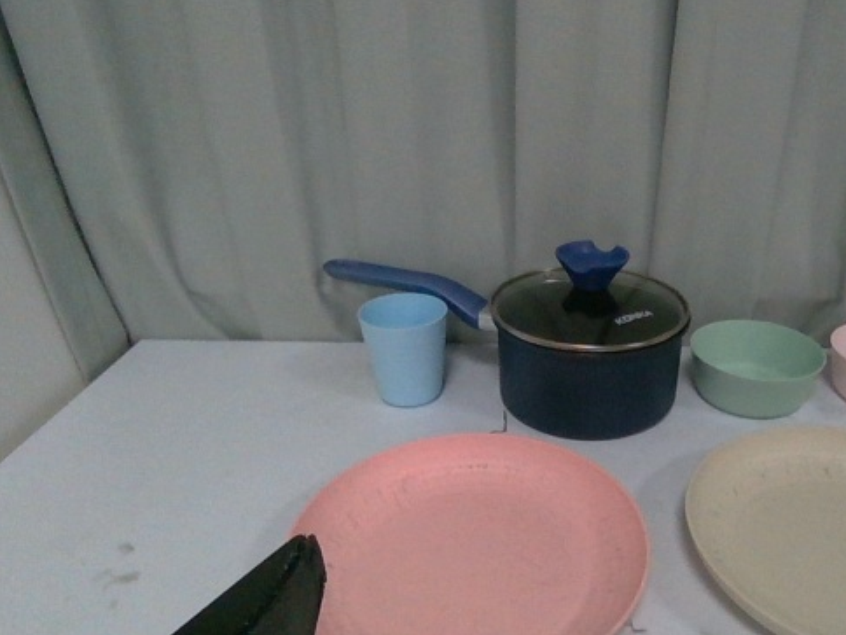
Question: Should the camera swing left or right to bring the beige plate at pixel (799,515) toward the centre of the view?
[A] left
[B] right
Answer: B

Question: If the robot shifts sideways to the camera's left, does it go away from or toward the green bowl at pixel (776,366)?
[A] away from
[B] toward
Answer: A

Question: Once the photo is flipped left to right, which side of the frame holds the green bowl at pixel (776,366), left or right?
[A] right
[B] left
Answer: B

